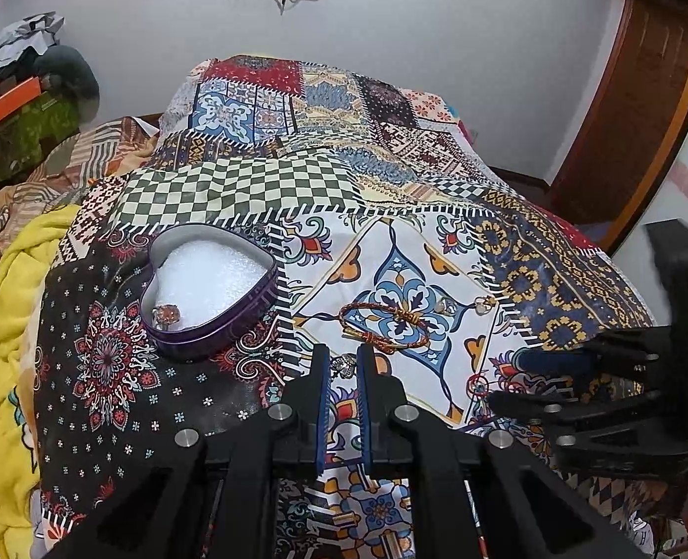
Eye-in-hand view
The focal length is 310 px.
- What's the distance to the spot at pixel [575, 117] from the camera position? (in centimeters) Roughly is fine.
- About 146 cm from the camera.
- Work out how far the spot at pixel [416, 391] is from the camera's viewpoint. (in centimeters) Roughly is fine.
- It's about 19 cm away.
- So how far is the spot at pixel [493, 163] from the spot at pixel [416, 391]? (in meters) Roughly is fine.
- Best guess: 2.09 m.
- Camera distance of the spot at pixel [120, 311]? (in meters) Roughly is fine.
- Estimated at 0.19 m.
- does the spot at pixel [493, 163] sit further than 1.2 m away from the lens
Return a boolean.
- true
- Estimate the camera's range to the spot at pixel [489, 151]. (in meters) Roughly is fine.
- Its depth is about 1.72 m.
